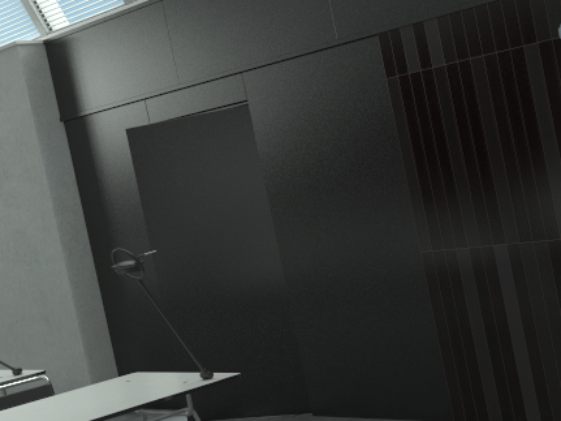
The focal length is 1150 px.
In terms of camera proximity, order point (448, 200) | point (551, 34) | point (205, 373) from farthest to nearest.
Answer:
point (448, 200) > point (551, 34) > point (205, 373)

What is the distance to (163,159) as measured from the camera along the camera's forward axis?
6904 mm

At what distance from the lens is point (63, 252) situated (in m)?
7.80

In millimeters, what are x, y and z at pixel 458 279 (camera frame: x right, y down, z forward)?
(870, 337, 5579)

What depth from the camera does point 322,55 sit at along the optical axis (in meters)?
6.04

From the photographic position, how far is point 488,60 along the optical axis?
5241 mm

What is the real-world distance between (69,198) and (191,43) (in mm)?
1682

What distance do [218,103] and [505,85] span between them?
6.75ft

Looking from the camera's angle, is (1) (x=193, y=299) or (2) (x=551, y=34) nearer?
(2) (x=551, y=34)

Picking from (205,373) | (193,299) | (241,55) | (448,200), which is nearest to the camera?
(205,373)

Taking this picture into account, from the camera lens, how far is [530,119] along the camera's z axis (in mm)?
5117

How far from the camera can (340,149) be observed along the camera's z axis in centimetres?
605

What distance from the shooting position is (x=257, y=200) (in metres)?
6.65

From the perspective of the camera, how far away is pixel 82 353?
25.7 ft

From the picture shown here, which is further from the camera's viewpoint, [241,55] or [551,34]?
[241,55]

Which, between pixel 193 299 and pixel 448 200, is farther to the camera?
pixel 193 299

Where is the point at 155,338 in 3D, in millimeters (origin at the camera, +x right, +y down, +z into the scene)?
(-806, 829, 7576)

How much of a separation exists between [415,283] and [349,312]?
1.75ft

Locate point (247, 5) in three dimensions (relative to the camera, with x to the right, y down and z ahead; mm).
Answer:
(-174, -1119, 6377)

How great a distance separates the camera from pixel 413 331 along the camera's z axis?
589 cm

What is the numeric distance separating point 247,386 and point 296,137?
1.56m

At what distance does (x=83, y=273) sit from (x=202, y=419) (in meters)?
1.47

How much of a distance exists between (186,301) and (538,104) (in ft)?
8.96
